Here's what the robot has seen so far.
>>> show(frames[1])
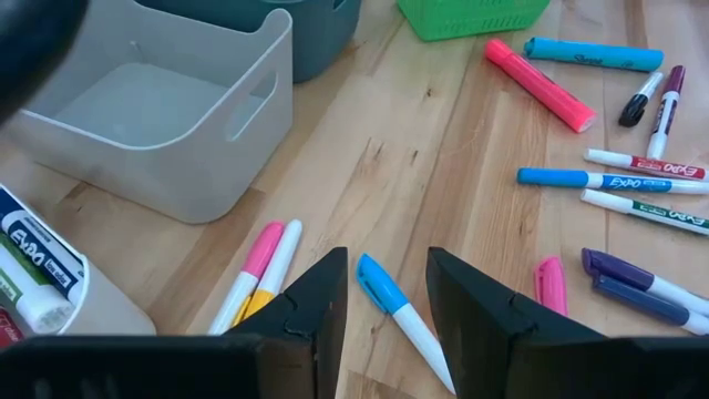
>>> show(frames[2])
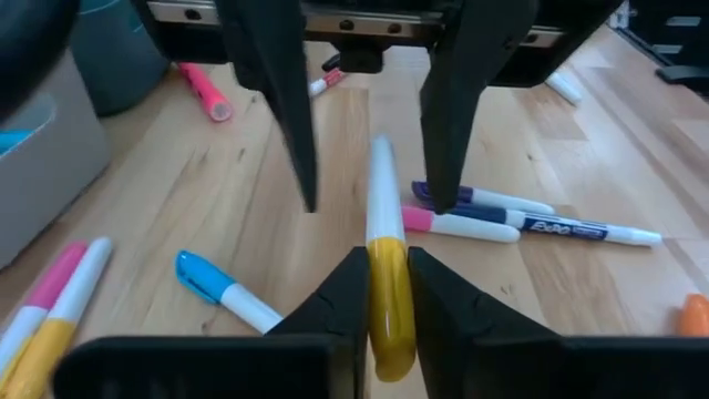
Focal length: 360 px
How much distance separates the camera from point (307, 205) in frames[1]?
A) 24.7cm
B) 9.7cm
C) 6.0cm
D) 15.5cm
A

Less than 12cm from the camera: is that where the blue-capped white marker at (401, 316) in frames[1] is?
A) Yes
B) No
B

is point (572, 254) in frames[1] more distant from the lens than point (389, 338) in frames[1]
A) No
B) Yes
B

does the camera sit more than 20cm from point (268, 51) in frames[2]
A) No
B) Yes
A

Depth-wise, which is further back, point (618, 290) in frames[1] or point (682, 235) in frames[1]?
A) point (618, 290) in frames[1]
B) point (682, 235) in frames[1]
B

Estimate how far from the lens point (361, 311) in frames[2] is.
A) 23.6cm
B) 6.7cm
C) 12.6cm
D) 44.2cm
B

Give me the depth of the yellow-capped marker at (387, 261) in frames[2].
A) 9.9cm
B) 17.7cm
A

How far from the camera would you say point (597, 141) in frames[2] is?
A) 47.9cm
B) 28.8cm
B

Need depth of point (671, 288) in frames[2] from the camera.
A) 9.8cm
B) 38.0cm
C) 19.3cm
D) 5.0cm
C

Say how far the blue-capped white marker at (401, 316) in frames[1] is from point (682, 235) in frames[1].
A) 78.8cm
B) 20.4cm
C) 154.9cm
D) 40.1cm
B

